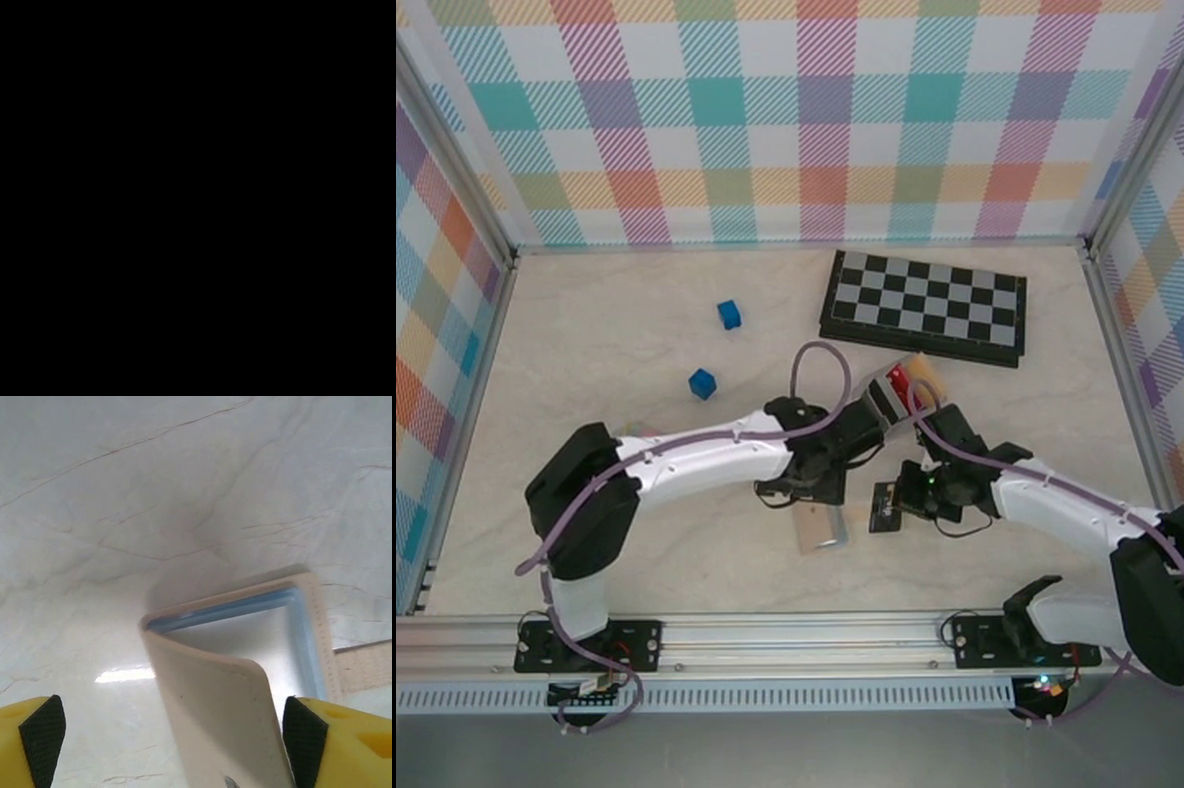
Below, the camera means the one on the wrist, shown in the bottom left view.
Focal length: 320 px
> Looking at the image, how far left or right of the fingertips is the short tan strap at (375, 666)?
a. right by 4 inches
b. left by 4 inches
a. right by 4 inches
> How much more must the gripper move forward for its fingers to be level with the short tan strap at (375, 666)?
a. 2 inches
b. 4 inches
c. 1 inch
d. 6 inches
a. 2 inches
